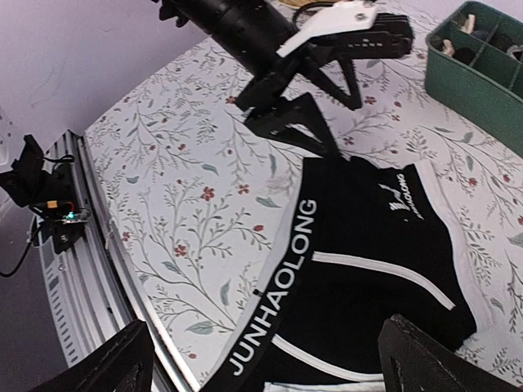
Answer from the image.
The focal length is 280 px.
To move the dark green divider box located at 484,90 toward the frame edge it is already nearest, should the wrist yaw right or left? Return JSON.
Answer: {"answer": "left"}
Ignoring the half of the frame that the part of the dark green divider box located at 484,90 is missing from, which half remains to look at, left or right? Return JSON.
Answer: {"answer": "right"}
